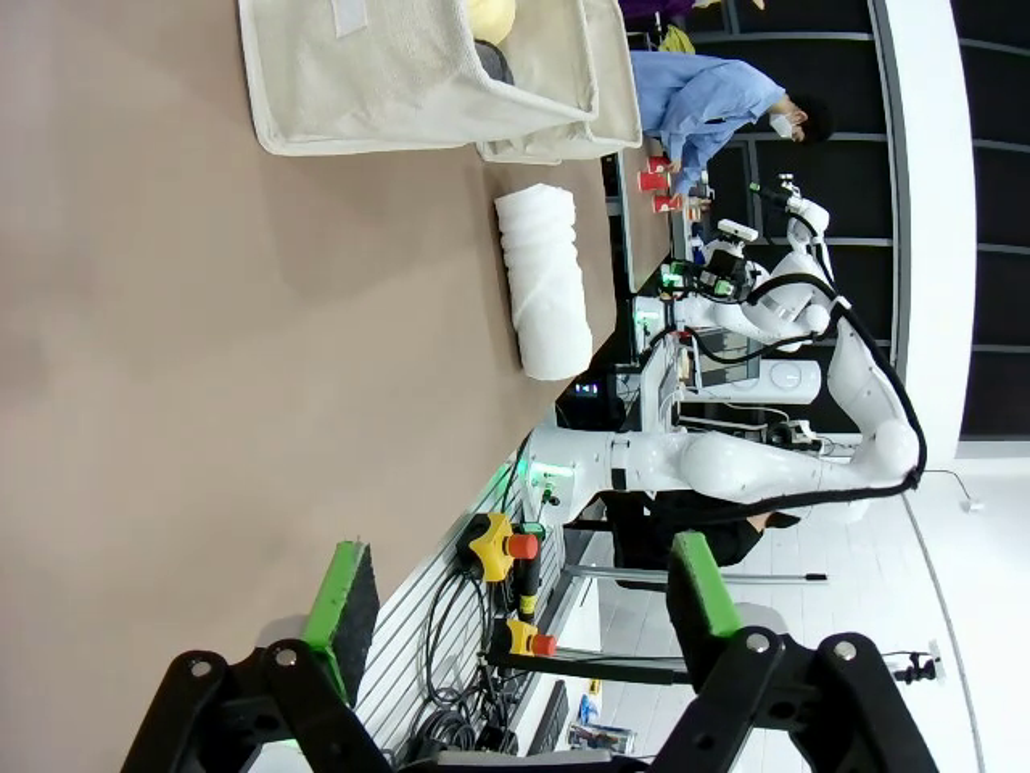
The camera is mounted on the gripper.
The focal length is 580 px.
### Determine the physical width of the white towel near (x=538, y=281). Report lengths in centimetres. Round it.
8 cm

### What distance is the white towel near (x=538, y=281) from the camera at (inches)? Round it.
23 in

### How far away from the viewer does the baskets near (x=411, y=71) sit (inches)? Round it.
10 in

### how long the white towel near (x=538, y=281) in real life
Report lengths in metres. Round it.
0.21 m

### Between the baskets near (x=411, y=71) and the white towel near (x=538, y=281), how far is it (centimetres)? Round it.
35 cm

